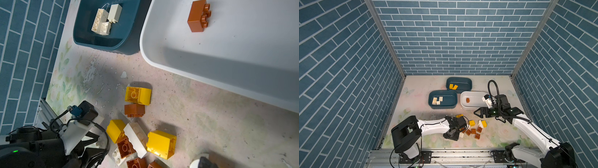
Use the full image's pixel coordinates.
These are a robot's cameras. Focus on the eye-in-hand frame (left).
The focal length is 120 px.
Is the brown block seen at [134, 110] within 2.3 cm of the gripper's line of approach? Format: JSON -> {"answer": false}
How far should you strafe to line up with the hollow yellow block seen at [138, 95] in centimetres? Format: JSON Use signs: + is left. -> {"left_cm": -0.7}
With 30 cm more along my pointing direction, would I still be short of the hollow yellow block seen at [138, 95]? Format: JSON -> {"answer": false}
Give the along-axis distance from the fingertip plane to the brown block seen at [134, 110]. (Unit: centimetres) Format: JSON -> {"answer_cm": 14.2}
